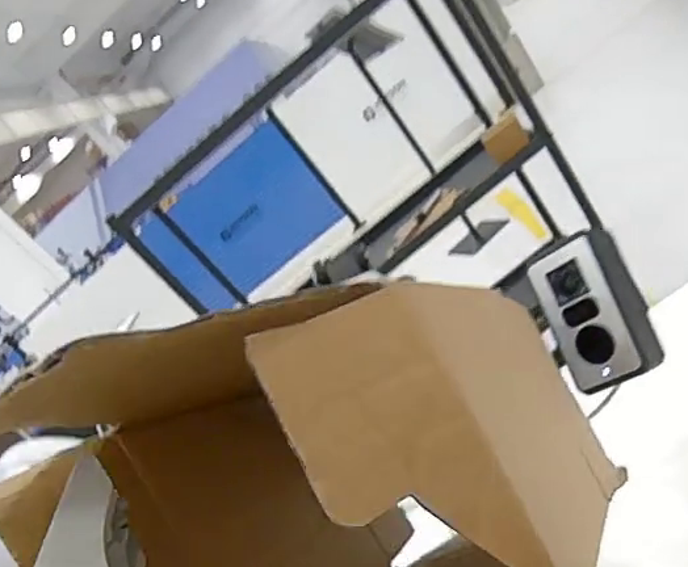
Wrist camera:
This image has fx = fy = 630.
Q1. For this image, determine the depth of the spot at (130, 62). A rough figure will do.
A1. 628 cm

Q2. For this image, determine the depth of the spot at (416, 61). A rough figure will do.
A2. 399 cm

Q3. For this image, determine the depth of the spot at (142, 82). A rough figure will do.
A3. 631 cm

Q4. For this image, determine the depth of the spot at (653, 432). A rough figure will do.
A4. 46 cm

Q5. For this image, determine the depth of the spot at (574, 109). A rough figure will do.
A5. 354 cm

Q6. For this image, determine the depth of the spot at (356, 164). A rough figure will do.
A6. 411 cm

